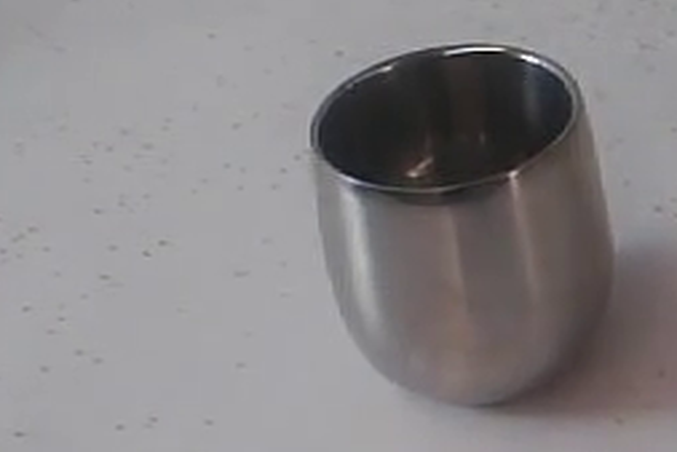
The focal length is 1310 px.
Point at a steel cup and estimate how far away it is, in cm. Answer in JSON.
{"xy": [461, 226], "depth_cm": 30.5}
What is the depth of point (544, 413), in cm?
34.8
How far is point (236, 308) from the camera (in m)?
0.396
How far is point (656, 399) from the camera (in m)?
0.346
